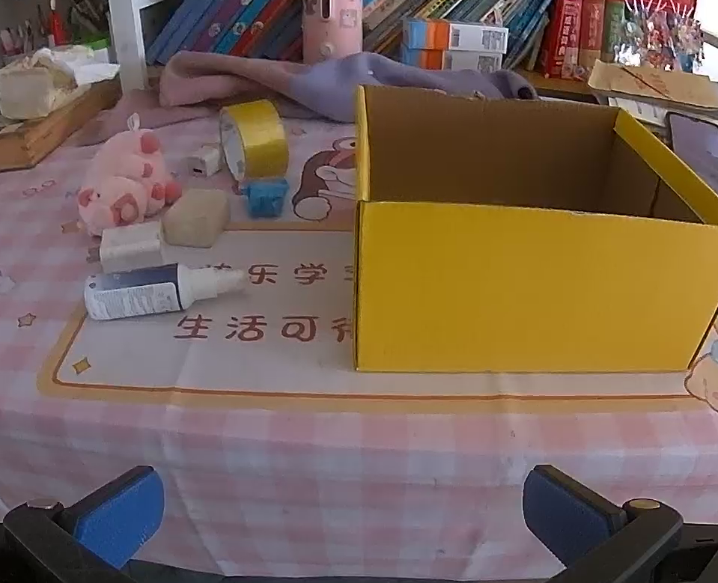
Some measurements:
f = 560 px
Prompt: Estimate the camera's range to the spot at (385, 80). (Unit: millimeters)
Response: 699 millimeters, roughly.

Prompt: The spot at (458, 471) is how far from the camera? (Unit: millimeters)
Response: Around 309 millimeters.

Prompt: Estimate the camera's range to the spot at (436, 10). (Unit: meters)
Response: The depth is 0.775 meters.

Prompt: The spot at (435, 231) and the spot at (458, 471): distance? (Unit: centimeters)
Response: About 13.8 centimeters apart.

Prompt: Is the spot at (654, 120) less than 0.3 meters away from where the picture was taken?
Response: No

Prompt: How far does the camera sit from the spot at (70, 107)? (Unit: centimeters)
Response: It's about 69.4 centimeters away.

